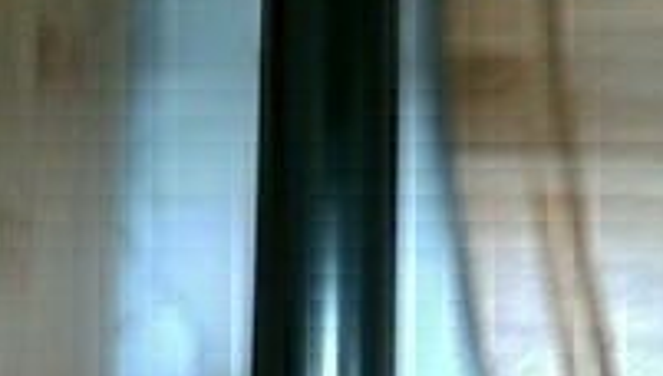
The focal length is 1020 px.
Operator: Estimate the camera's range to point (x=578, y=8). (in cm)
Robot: approx. 22.6 centimetres
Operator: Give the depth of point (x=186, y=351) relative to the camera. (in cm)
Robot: approx. 23.3 centimetres
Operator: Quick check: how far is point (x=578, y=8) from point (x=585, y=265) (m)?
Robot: approx. 0.056 metres
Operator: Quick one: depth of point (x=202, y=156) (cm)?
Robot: approx. 23.6 centimetres
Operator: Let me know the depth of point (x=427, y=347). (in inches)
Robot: approx. 9.0 inches
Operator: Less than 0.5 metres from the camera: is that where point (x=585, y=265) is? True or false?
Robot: true
